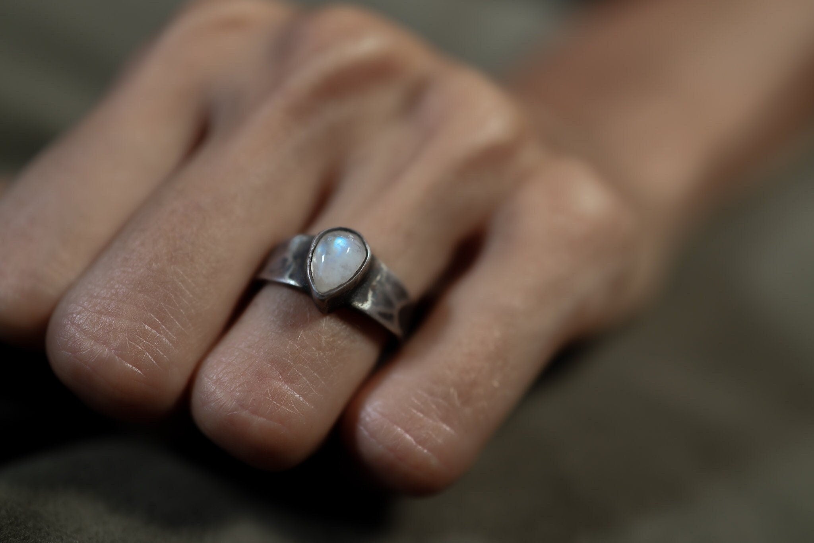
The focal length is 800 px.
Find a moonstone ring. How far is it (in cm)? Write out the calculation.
Location: (340, 277)
Endpoints: (275, 248), (412, 309)
Apparent size = sqrt((412 - 275)^2 + (309 - 248)^2) = 150 px
Real size: about 2.1 cm
Depth = focal length * real size / apparent size = 800 * 2.1 / 150 = 11.2 cm
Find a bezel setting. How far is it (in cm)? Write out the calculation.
Location: (344, 287)
Endpoints: (325, 312), (351, 228)
Apparent size = sqrt((351 - 325)^2 + (312 - 228)^2) = 88 px
Real size: about 1.2 cm
Depth = focal length * real size / apparent size = 800 * 1.2 / 88 = 10.9 cm
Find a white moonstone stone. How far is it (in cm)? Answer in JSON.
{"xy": [336, 259], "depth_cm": 10.9}
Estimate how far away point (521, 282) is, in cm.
12.5
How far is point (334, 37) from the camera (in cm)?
13.6
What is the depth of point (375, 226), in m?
0.122
